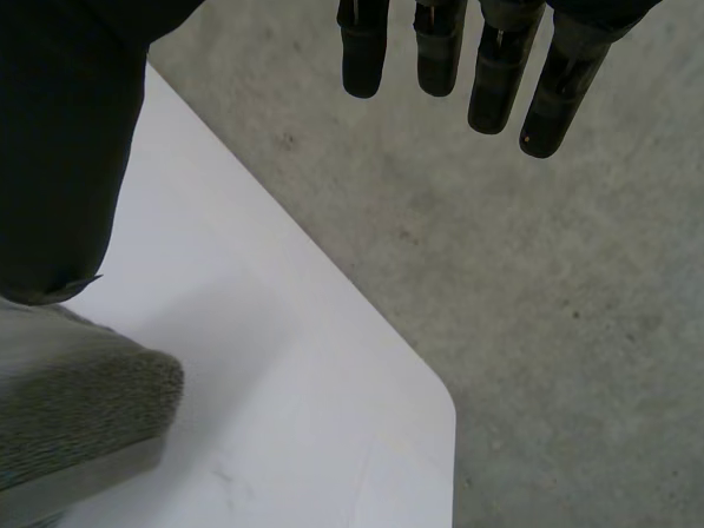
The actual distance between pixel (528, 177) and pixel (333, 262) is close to twenty-nine centimetres.
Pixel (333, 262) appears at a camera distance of sixty-eight centimetres.
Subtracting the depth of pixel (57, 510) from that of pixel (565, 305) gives thirty-nine centimetres.
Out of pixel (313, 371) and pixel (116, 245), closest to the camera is pixel (116, 245).
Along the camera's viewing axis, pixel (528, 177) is fifty-eight centimetres out.
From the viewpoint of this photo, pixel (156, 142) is fifty-two centimetres away.
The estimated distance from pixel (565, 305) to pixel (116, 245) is fifty-four centimetres.
